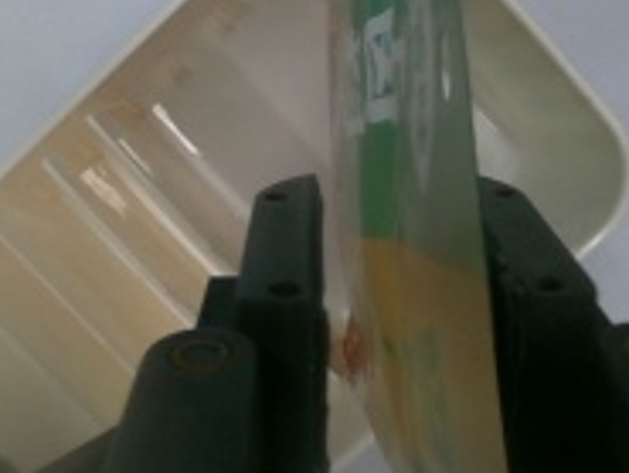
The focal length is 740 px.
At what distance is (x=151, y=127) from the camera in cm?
29.6

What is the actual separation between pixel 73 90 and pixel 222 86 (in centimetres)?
6.5

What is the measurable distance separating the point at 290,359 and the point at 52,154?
21.8 centimetres

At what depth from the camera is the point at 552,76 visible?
23.1 centimetres

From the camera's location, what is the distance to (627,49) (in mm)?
304

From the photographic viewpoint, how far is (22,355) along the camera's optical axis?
0.289m

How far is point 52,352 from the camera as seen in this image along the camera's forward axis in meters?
0.295

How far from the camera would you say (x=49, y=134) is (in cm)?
25.5

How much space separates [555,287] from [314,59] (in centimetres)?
22.4

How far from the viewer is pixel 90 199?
0.298 metres

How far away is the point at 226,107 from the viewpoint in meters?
0.295

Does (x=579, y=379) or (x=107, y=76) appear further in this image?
(x=107, y=76)

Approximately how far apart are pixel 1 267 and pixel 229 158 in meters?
0.096

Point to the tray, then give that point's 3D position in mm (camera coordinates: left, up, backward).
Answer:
(22,297), at (112, -23, -286)

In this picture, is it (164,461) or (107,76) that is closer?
(164,461)

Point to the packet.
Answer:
[399, 93]

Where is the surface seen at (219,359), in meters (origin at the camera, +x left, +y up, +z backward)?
(0.009, -0.012, -0.073)

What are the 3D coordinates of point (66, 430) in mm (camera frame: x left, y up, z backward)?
(98, -76, -295)
